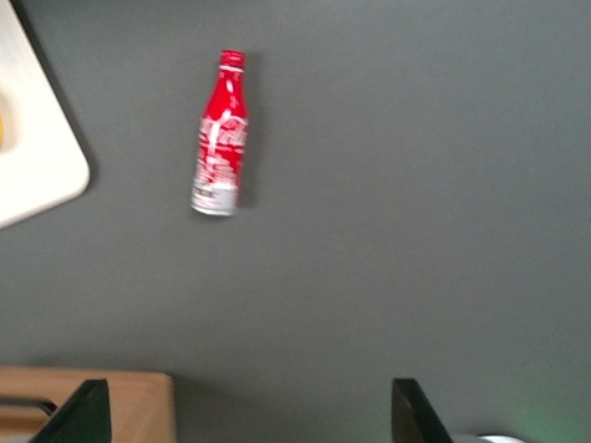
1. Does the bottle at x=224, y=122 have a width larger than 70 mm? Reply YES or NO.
NO
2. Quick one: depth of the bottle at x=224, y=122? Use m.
The bottle at x=224, y=122 sits about 0.514 m away.
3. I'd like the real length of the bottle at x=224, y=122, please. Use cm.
17.9 cm, roughly.
